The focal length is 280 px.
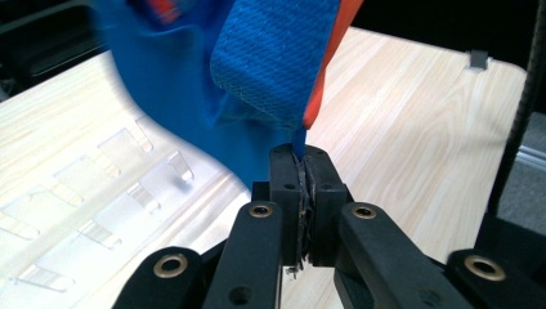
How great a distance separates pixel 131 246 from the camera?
0.246 metres

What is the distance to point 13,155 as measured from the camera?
0.340 metres

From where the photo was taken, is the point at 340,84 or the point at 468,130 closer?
the point at 468,130

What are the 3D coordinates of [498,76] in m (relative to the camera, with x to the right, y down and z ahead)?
(0.301, -0.104, 0.370)

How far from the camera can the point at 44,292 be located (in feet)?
0.748

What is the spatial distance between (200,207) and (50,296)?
0.444ft

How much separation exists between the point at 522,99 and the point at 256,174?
0.766ft

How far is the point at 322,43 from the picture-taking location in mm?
102

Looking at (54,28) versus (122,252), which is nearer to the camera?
(122,252)

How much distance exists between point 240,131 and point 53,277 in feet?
0.699

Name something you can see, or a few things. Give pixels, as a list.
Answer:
- blue woven band (273, 54)

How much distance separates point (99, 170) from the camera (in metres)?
0.251

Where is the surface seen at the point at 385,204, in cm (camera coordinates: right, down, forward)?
(10.4, 4.6, 25.8)

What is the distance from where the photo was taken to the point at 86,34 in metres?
1.058

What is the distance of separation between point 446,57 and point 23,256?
546mm

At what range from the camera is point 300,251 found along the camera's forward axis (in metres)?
0.086

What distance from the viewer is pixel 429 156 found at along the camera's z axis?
0.291 metres

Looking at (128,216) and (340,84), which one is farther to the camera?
(340,84)
